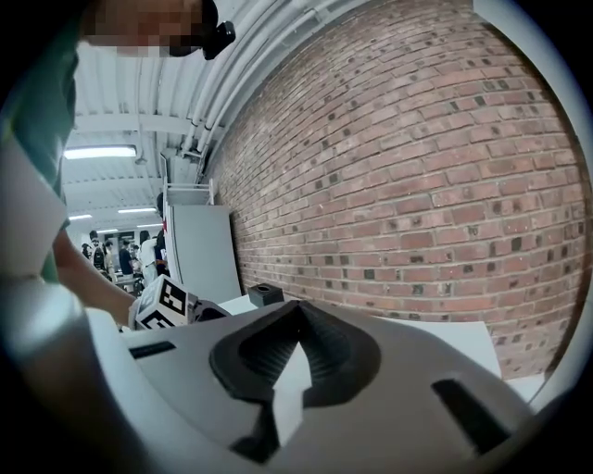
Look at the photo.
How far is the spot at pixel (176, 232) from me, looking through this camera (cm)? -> 92.7 cm
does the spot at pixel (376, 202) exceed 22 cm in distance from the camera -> Yes
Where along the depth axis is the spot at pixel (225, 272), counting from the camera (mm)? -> 1200 mm
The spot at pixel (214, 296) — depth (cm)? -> 109.6 cm
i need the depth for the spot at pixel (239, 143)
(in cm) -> 117.9 cm
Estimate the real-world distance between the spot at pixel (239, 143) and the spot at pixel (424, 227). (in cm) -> 154.0 cm
